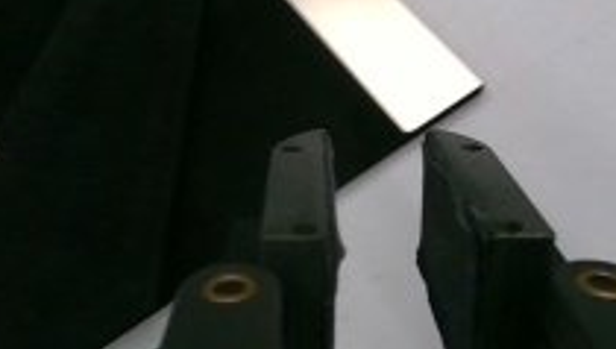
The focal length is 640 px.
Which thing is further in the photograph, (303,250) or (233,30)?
(233,30)

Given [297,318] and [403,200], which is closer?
[297,318]

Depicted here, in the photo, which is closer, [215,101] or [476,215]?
[476,215]

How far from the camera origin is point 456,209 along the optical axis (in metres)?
0.081

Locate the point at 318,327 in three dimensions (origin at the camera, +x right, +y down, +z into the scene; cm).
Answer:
(0.1, 1.7, 7.4)

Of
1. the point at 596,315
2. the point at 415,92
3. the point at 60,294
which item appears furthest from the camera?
the point at 415,92

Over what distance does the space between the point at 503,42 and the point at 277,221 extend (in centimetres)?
14.1

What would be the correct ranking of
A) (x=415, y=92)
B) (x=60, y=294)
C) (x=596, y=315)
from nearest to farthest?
(x=596, y=315), (x=60, y=294), (x=415, y=92)

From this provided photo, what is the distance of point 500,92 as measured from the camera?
0.614 ft

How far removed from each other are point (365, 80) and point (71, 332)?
0.106 m

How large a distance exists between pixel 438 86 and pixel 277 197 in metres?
0.118

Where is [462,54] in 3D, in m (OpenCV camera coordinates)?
(0.048, -0.037, 0.194)

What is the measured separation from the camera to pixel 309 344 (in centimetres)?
7.4

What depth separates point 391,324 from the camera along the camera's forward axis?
16.4 centimetres

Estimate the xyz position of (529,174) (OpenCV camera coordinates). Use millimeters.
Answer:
(62, 0, 177)

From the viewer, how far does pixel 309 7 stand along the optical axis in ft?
0.671

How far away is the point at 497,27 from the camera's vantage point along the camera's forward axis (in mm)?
196

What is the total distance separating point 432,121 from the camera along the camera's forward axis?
184mm

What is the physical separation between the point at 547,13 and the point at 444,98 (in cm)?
4.6

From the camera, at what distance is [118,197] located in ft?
0.577

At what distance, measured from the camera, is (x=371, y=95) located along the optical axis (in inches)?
7.43

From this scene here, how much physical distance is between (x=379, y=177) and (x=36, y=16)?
126 mm
